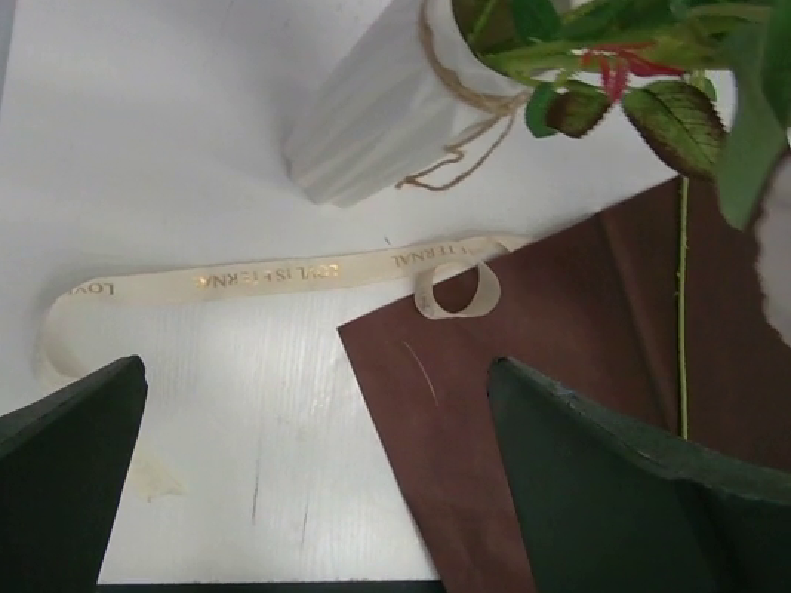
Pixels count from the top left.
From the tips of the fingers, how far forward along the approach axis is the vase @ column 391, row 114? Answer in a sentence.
The fingertips would draw even with the vase @ column 391, row 114 after a forward move of 169 millimeters.

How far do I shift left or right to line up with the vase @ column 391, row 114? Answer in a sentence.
To line the gripper up with the vase @ column 391, row 114, it needs to move 36 millimeters to the right.

